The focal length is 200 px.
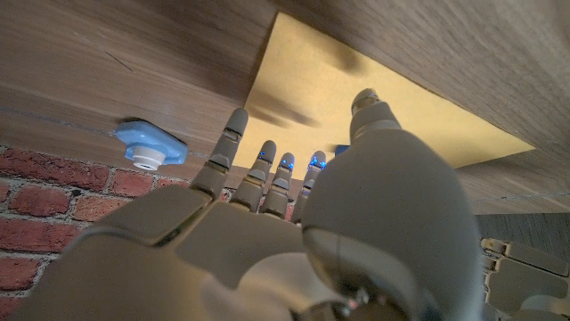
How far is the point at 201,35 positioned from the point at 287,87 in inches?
2.69

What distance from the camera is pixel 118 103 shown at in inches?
8.62

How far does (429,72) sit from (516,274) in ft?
0.814

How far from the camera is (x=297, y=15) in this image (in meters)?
0.110

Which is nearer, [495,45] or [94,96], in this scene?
[495,45]

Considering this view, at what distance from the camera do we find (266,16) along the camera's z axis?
11.2cm

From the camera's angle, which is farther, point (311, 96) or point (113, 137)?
point (113, 137)

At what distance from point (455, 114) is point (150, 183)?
632 millimetres

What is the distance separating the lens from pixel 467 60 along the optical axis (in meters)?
0.124

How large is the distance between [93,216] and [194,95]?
49.4 cm

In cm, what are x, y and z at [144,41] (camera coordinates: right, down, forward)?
(-9.9, -8.0, 13.7)

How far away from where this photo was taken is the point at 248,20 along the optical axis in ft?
0.380

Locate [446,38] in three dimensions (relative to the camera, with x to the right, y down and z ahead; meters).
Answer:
(0.090, -0.068, 0.113)

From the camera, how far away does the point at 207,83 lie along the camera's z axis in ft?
0.559

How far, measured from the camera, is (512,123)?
6.95 inches

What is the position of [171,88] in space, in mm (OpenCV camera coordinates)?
(-108, -67, 183)

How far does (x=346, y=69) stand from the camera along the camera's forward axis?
0.141m

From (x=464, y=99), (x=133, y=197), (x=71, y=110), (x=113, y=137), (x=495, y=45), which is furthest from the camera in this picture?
(x=133, y=197)

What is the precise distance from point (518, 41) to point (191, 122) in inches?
10.94

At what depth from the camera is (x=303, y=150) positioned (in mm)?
282

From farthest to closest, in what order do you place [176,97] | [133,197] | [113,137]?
[133,197] → [113,137] → [176,97]

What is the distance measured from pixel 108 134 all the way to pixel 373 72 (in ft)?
1.237
